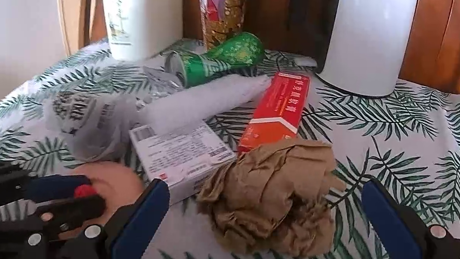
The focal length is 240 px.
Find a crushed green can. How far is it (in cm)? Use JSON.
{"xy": [220, 59], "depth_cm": 29.1}
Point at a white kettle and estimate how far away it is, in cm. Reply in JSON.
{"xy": [372, 12], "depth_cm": 26.2}
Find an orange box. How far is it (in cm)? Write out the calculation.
Location: (278, 109)
Edge pixels: (256, 105), (298, 126)
Size in the image = sqrt((298 - 256)^2 + (126 - 105)^2) = 47 px
Actual size: about 4.3 cm
Distance from the camera = focal length * actual size / size in the image = 240 * 4.3 / 47 = 22.0 cm
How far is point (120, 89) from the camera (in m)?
0.285
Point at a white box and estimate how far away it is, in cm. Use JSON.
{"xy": [181, 152], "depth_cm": 17.7}
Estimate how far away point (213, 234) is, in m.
0.144
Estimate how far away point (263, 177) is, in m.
0.116
